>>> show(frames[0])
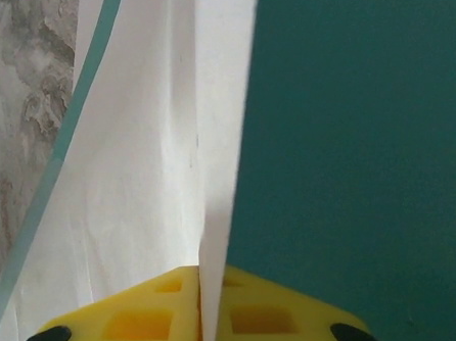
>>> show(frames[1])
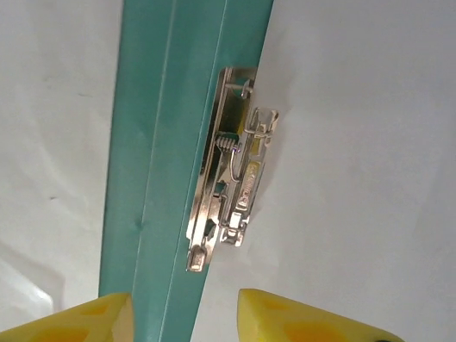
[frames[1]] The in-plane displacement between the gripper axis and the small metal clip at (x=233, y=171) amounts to 23 mm right and 7 mm up.
